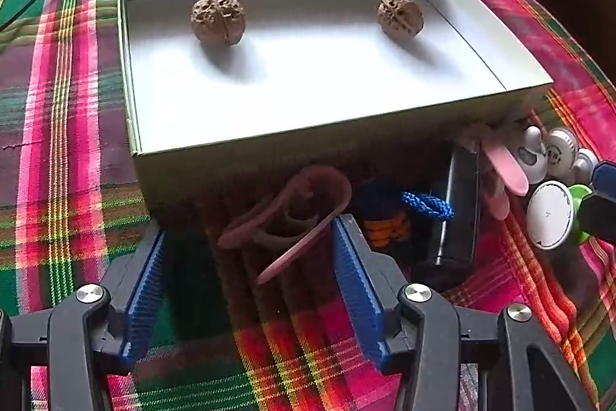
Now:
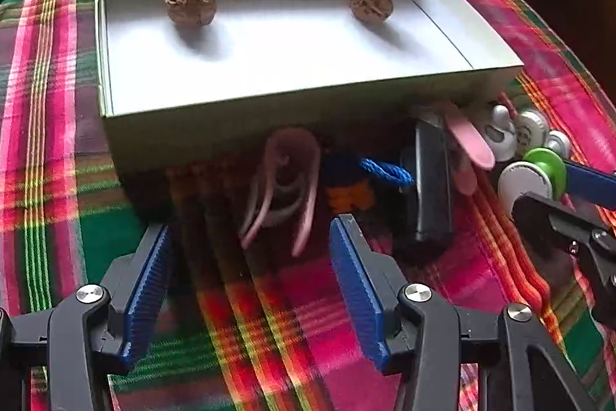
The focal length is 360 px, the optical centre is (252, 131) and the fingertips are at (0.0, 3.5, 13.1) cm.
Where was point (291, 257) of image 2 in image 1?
[329, 294]
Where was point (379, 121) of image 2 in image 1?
[419, 150]
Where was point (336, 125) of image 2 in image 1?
[377, 154]
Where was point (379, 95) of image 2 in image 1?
[419, 123]
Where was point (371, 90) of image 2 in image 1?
[412, 118]
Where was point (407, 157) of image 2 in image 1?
[440, 185]
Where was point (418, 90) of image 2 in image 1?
[456, 116]
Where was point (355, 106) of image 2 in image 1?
[395, 134]
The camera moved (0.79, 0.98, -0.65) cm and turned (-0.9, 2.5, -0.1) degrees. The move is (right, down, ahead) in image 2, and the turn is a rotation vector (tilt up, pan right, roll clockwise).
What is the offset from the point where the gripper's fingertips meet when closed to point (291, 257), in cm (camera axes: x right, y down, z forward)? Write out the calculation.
Same point in image 1: (329, 294)
Lens distortion: too large to triangulate
Depth: about 12.7 cm
Right of the camera: about 1.4 cm
Down from the camera: about 4.7 cm
Offset = (right, down, depth) - fingertips = (1.4, 4.7, 12.7) - (0.0, 3.5, 13.1) = (1.4, 1.2, -0.4) cm
Between the fingers? maybe
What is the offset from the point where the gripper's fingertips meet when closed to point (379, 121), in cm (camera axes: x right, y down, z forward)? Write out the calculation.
Same point in image 1: (419, 150)
Lens distortion: too large to triangulate
Depth: about 16.6 cm
Right of the camera: about 6.1 cm
Down from the camera: about -0.5 cm
Offset = (right, down, depth) - fingertips = (6.1, -0.5, 16.6) - (0.0, 3.5, 13.1) = (6.1, -4.0, 3.5) cm
Between the fingers? no
